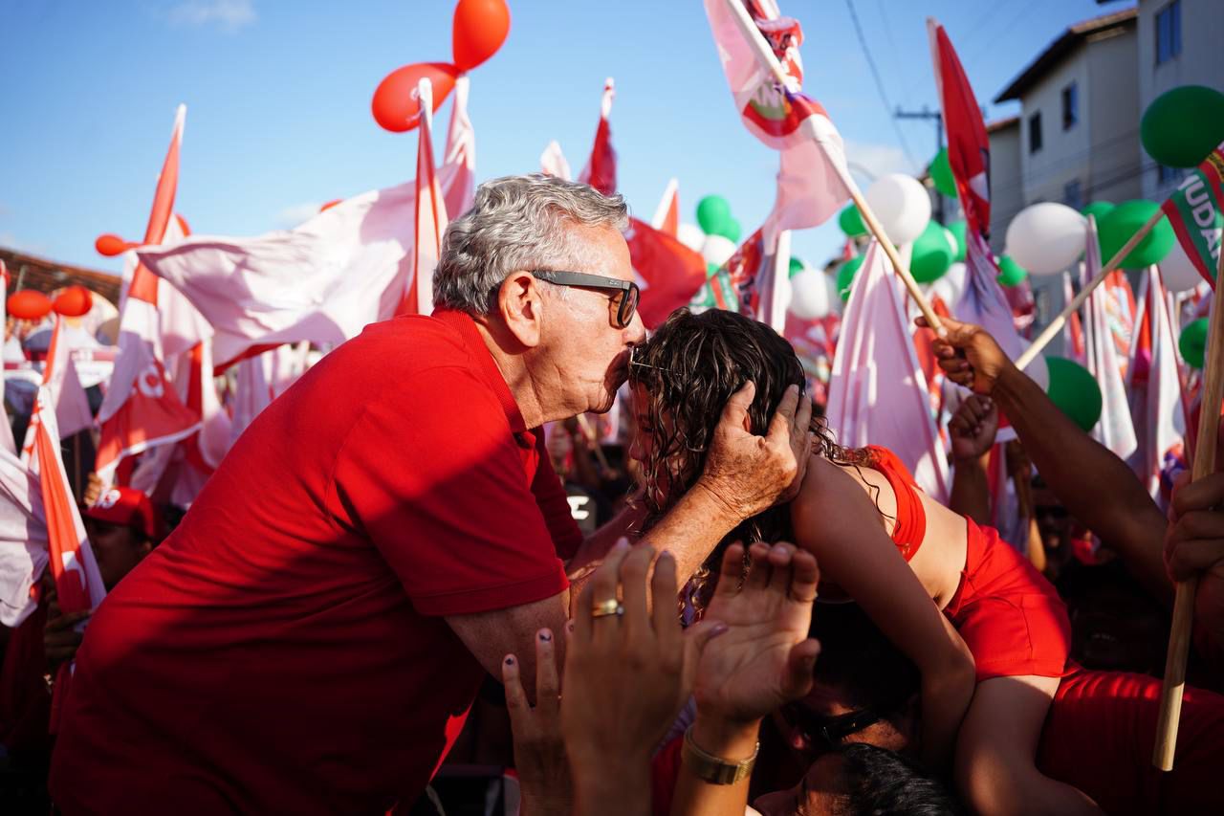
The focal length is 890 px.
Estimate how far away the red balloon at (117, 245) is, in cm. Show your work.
Edge pixels: (96, 236), (132, 250)
Physical size: about 26.9 cm
Size in pixels = sqrt((132 - 96)^2 + (250 - 236)^2) = 39 px
Depth = focal length * physical size / size in pixels = 890 * 26.9 / 39 = 613.9 cm
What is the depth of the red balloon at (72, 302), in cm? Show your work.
Edge pixels: (52, 302), (92, 302)
Physical size: about 29.6 cm
Size in pixels = 92 - 52 = 40 px
Depth = focal length * physical size / size in pixels = 890 * 29.6 / 40 = 658.6 cm
